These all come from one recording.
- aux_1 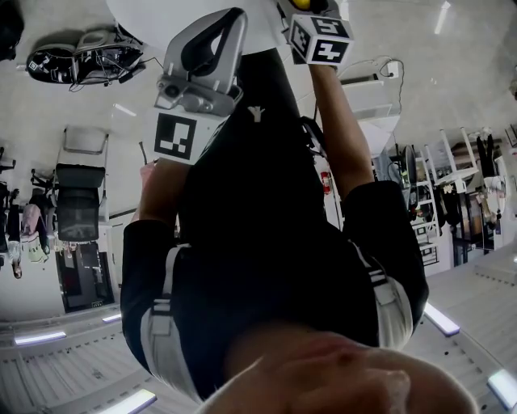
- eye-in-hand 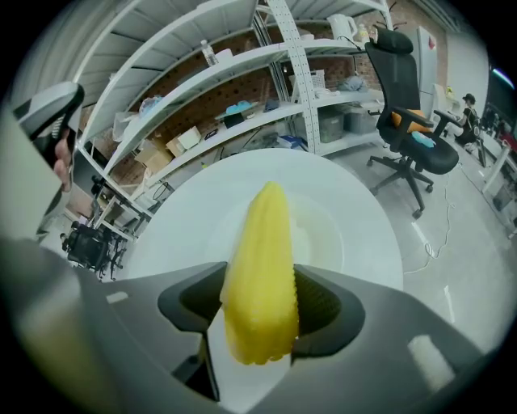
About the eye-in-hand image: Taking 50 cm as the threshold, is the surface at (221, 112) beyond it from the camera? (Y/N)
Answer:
Y.
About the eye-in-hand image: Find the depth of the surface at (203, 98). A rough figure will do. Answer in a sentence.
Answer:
The range from the camera to the surface at (203, 98) is 96 cm.
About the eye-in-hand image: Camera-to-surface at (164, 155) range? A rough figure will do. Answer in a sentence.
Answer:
Measured from the camera, the surface at (164, 155) is 86 cm away.
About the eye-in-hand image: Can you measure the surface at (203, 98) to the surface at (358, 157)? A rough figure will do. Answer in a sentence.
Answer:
The distance of the surface at (203, 98) from the surface at (358, 157) is about 167 cm.
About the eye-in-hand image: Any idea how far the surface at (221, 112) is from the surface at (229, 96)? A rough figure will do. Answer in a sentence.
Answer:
The surface at (229, 96) lies at a distance from the surface at (221, 112) of about 20 cm.
